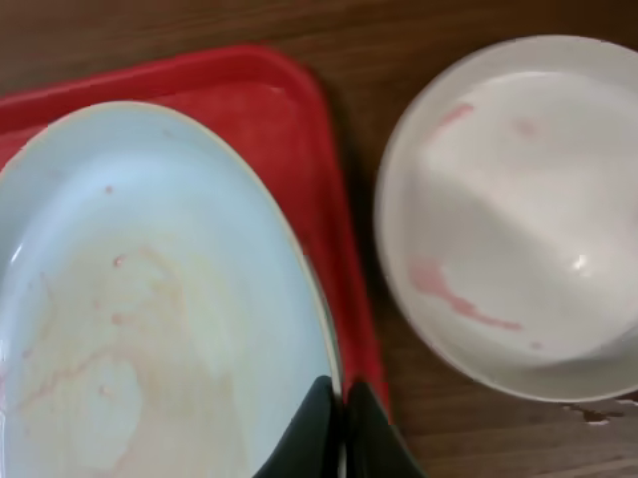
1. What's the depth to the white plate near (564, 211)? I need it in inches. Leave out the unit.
8.9
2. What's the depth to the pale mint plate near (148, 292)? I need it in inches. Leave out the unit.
5.2
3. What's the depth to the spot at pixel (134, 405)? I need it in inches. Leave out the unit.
5.2
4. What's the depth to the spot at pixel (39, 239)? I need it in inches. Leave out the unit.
6.3
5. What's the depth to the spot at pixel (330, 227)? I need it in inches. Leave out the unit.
9.3
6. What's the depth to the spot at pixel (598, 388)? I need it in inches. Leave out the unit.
8.1
